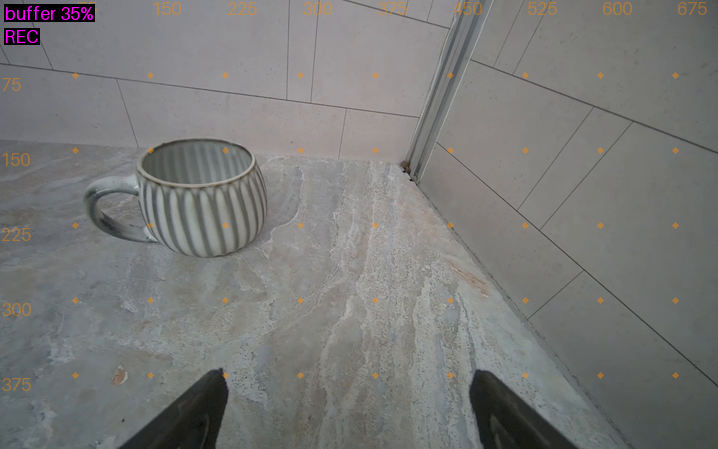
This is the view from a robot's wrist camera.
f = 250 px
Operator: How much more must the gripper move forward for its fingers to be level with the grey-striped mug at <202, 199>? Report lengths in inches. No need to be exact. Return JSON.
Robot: {"answer_in": 5}
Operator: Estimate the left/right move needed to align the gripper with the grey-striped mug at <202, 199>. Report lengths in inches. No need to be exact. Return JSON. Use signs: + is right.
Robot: {"right_in": -4}
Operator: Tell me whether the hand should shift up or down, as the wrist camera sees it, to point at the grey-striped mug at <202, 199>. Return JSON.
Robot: {"answer": "up"}
